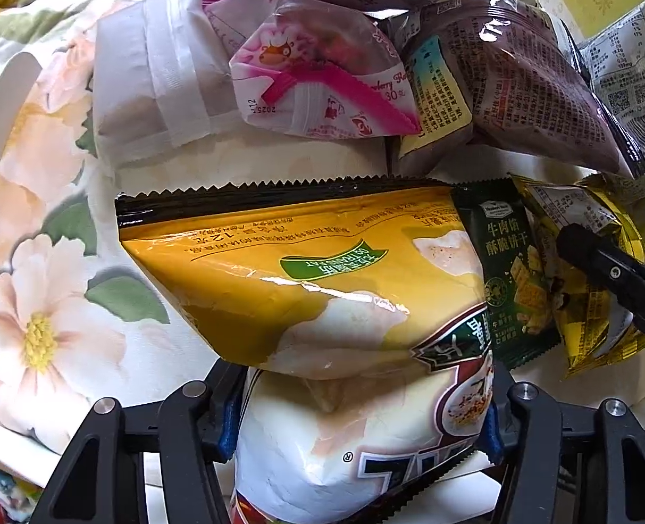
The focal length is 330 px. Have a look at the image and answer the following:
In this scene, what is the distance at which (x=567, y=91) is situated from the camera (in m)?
0.09

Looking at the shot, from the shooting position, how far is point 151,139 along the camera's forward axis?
0.12m

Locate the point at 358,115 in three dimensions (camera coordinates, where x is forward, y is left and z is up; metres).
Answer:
(0.126, -0.014, 0.060)

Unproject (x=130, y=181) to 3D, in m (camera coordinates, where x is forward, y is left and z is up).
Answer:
(0.129, 0.089, 0.035)

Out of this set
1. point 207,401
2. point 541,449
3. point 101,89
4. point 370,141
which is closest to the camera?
point 541,449

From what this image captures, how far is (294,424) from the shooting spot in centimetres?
6.9

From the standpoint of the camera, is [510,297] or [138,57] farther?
[510,297]

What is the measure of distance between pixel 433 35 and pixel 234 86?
3.23 inches

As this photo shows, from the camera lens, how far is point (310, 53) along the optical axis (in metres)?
0.11

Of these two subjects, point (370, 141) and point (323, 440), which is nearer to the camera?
point (323, 440)

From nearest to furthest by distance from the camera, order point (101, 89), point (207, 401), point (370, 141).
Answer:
point (207, 401) → point (101, 89) → point (370, 141)

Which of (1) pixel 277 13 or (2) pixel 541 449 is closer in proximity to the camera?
(2) pixel 541 449

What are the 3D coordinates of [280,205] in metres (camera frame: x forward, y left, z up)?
(0.075, 0.010, 0.013)

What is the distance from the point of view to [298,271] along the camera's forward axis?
0.06 m

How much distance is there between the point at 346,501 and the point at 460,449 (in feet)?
0.10

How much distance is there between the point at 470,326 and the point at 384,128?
0.09 meters

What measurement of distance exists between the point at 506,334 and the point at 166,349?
0.489 ft

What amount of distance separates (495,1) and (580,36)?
0.20 meters

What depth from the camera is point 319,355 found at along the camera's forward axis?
0.204 ft

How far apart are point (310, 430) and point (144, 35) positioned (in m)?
0.16

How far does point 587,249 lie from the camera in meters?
0.10

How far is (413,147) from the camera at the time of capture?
0.12m

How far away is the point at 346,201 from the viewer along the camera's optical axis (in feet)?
0.27
